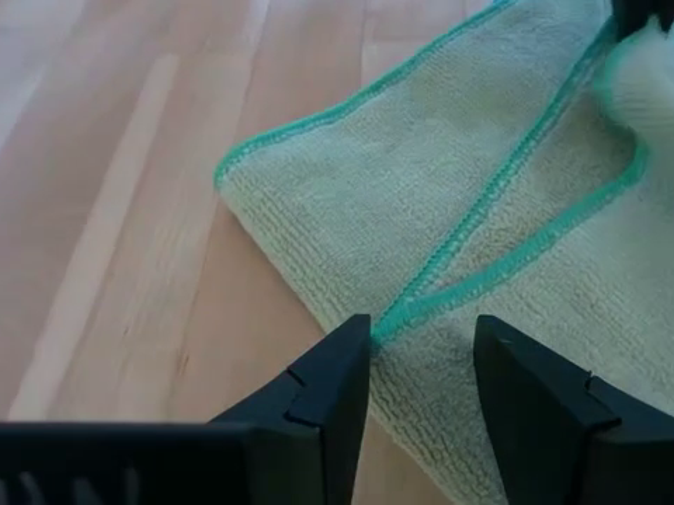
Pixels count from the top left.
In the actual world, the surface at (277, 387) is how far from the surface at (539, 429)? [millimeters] 41 mm
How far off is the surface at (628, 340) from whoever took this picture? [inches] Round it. 5 in
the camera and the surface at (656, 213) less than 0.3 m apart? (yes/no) Yes
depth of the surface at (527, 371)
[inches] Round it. 3 in
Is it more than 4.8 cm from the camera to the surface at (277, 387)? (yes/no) Yes
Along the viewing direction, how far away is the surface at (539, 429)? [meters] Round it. 0.07 m
